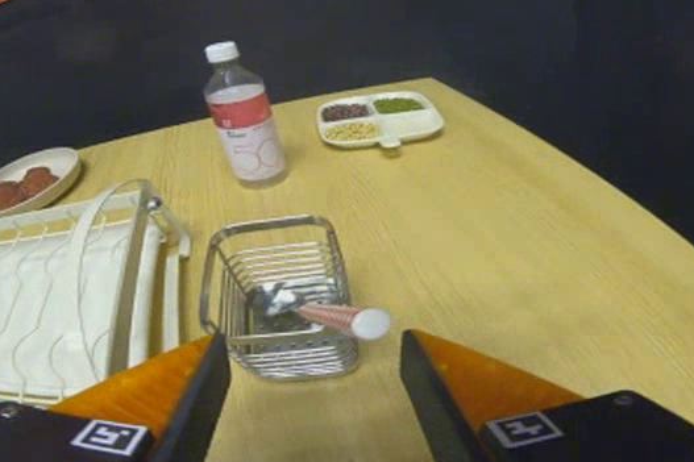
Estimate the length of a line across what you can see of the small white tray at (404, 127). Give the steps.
Real span ≈ 16.3 cm
Edge pixels: (317, 126), (440, 114)
Span in pixels = √((440 − 317)² + (126 − 114)²) = 124 px
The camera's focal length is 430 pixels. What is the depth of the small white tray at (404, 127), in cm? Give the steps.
Distance from the camera = focal length × real span ÷ span in pixels = 430 × 16.3 ÷ 124 = 56.5 cm
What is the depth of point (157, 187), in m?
0.525
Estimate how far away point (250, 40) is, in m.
0.706
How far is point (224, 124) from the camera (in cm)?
42.5
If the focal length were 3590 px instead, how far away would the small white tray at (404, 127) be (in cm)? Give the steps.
Distance from the camera = focal length × real span ÷ span in pixels = 3590 × 16.3 ÷ 124 = 471.9 cm
